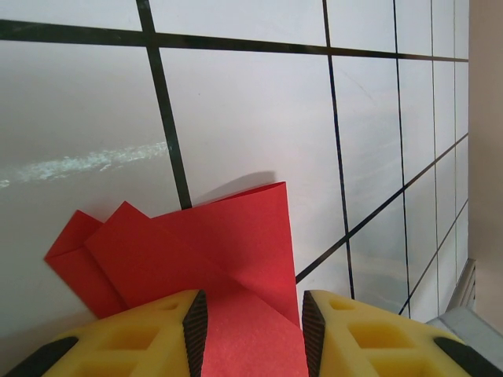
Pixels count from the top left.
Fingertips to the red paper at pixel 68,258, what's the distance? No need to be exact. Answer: Approximately 2 inches.
